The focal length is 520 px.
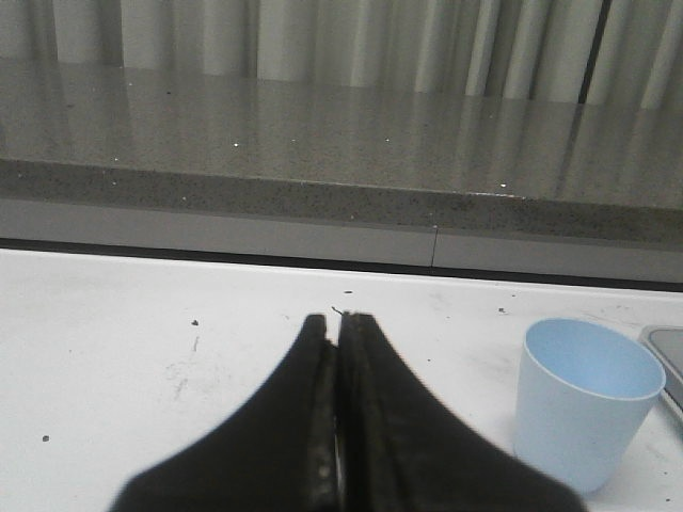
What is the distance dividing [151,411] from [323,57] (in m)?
0.921

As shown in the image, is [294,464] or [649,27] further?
[649,27]

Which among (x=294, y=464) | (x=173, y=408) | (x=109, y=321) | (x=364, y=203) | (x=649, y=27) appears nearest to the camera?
(x=294, y=464)

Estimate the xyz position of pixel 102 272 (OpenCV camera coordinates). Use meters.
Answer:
(-0.231, 0.039, 0.509)

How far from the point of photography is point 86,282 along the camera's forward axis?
0.493 meters

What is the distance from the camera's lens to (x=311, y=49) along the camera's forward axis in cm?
111.5

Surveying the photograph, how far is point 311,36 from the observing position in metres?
1.103

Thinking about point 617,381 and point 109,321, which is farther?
point 109,321

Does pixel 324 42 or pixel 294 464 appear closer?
pixel 294 464

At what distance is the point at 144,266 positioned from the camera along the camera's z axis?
1.734 ft

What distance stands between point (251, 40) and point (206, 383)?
0.911 metres

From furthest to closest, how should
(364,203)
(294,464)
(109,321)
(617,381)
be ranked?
(364,203), (109,321), (617,381), (294,464)

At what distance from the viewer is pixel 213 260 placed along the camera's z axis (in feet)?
1.811

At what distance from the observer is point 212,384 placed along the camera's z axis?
14.86 inches

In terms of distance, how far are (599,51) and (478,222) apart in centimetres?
77.2

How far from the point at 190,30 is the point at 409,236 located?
801 mm

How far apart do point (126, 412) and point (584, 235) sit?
441 millimetres

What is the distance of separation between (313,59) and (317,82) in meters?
0.049

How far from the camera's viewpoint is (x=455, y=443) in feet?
0.228

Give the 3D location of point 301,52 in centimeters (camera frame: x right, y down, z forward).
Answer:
(-8.6, -37.8, 110.4)

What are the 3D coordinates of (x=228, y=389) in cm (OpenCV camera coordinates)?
(-8.1, 11.2, 37.4)

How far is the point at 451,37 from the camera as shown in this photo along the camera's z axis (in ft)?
3.585

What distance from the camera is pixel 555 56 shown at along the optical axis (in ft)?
3.594
